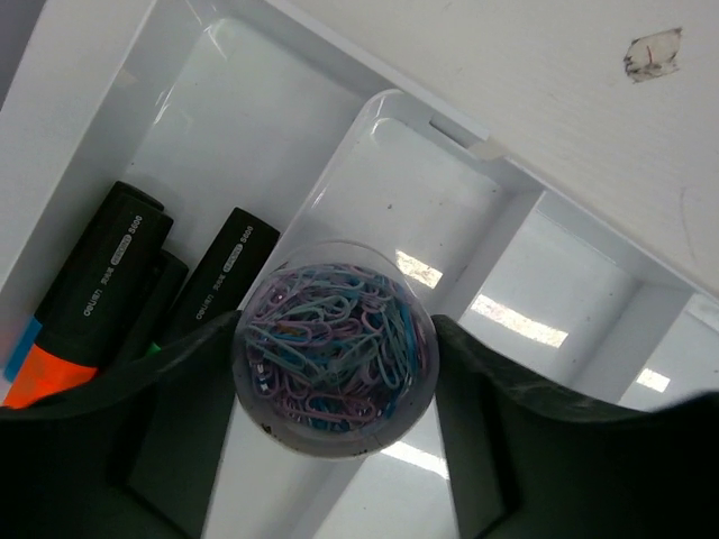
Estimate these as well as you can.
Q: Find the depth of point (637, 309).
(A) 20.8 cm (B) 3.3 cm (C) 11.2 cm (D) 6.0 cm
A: A
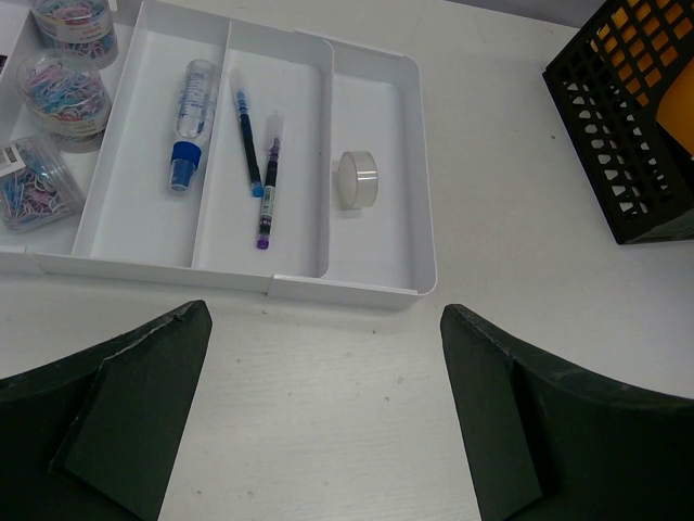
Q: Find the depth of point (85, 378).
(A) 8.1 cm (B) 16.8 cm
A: A
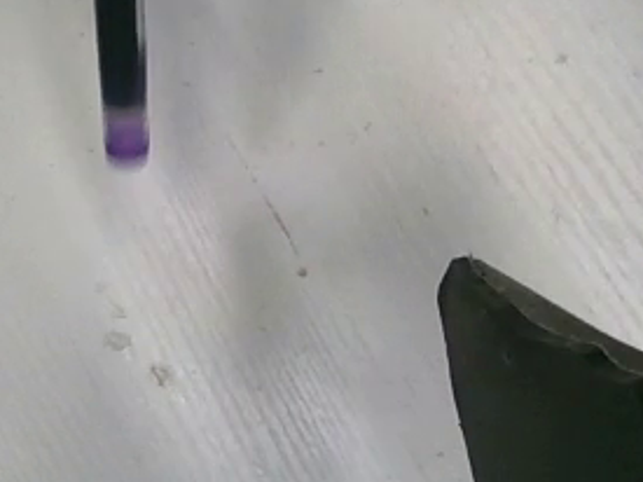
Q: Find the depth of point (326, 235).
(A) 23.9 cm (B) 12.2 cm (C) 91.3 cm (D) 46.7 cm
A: A
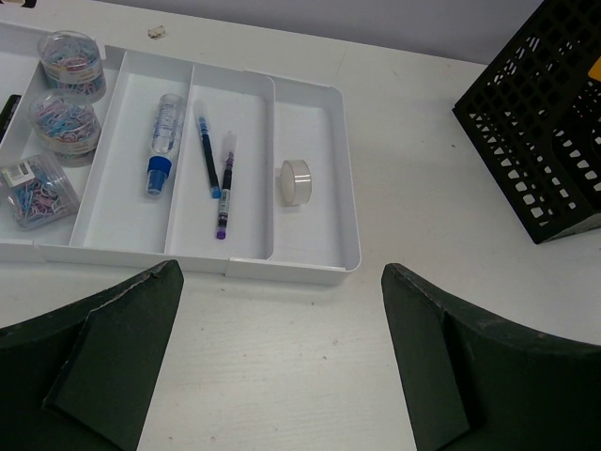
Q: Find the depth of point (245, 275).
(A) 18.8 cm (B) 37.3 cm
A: B
